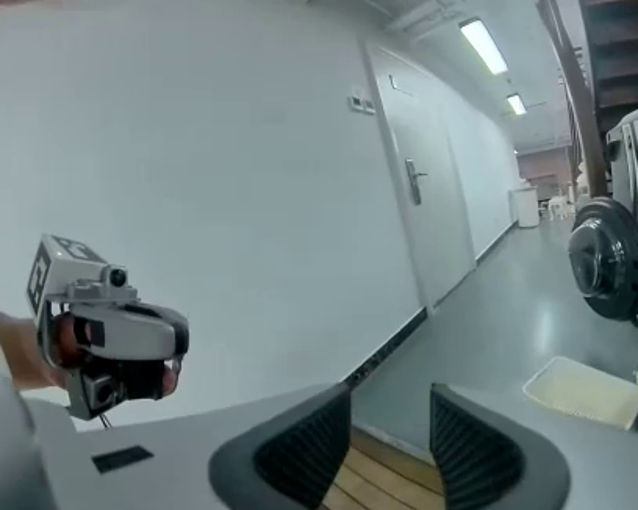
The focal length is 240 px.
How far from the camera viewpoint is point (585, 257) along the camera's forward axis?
19.39 inches

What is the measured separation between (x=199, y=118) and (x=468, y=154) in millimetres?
2560

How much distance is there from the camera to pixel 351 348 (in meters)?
1.122

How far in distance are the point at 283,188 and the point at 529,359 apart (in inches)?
53.24

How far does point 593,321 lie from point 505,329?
0.522 meters

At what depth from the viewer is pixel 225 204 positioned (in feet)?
2.846

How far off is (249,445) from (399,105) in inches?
76.52

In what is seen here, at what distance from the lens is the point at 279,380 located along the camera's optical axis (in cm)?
90.1

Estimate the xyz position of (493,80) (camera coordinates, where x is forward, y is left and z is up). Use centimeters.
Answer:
(249.2, -240.4, 276.9)

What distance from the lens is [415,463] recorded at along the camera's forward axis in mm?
622

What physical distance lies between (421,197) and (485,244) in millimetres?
1408

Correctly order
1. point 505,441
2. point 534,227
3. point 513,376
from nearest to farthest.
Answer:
point 505,441 → point 513,376 → point 534,227

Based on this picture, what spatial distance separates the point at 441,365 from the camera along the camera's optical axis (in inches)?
38.78

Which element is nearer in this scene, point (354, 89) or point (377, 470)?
point (377, 470)

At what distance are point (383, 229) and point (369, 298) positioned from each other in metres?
0.412

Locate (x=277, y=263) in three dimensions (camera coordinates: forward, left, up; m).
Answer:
(0.961, 0.164, -0.033)

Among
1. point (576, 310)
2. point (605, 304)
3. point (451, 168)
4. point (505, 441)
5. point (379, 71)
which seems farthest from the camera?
point (451, 168)

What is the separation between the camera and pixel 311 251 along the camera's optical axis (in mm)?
1054

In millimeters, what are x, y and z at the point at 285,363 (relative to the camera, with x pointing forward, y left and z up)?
(928, 151, -435)

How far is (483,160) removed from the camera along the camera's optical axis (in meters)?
2.499

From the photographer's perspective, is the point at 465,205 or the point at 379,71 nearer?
the point at 379,71

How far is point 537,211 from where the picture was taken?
288.0 cm
